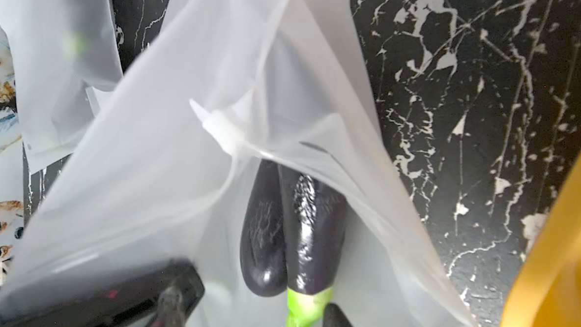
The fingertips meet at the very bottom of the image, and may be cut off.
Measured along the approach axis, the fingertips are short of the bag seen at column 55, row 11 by 27.0 centimeters.
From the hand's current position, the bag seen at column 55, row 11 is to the left.
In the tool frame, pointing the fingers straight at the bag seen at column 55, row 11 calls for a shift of 19.4 centimeters to the left and 4.4 centimeters up.
